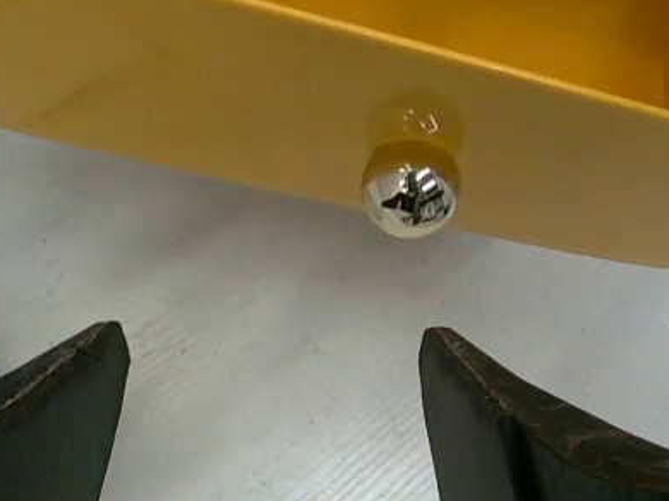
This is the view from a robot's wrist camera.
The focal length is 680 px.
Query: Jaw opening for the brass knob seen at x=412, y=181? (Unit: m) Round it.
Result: 0.02 metres.
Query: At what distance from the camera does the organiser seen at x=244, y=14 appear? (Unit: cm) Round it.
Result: 12 centimetres.
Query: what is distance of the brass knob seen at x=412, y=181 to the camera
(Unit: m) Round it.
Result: 0.15 metres.
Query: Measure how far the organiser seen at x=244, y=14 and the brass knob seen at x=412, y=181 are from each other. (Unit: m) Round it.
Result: 0.05 metres.
